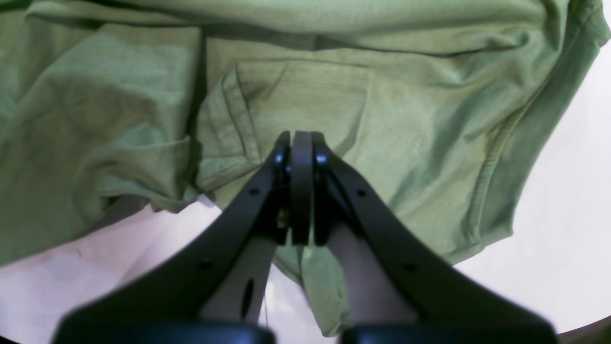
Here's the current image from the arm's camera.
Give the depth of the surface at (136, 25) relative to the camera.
The camera is 171 mm from the surface at (136, 25).

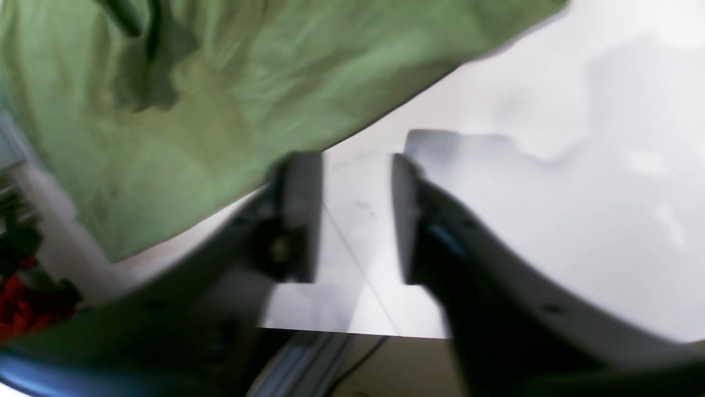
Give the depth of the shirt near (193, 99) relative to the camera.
The camera is 238 mm from the shirt near (193, 99).

